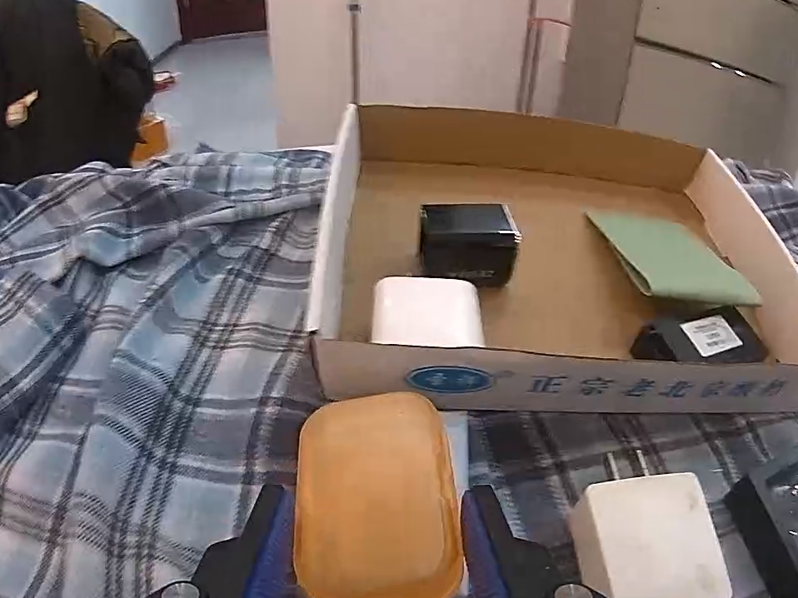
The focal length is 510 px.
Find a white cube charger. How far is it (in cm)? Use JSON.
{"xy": [649, 545], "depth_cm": 13.5}
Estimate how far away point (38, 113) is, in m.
0.946
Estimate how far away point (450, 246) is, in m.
0.215
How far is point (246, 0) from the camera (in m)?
3.188
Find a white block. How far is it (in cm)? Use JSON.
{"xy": [426, 309], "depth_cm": 18.9}
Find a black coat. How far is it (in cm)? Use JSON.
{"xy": [31, 78], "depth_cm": 89.6}
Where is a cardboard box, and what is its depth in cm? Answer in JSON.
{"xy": [581, 381], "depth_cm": 17.2}
